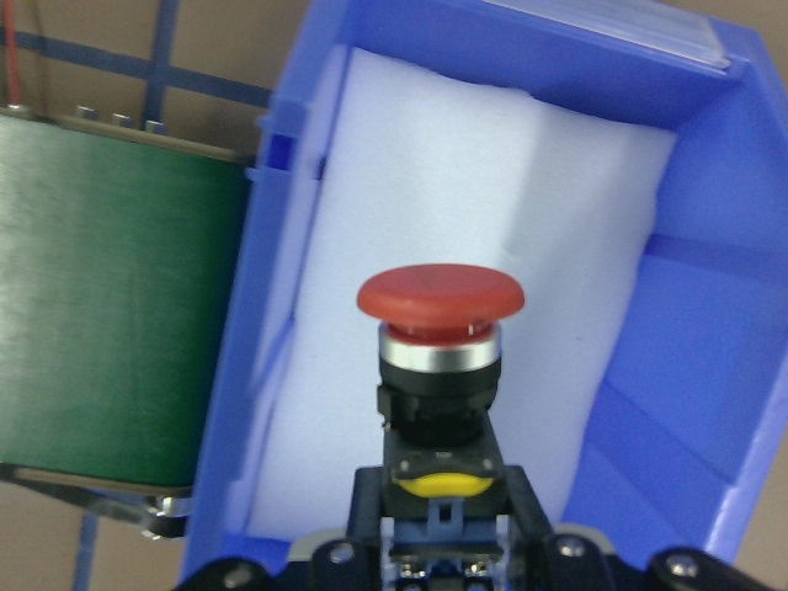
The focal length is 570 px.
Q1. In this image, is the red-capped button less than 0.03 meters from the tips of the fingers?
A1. No

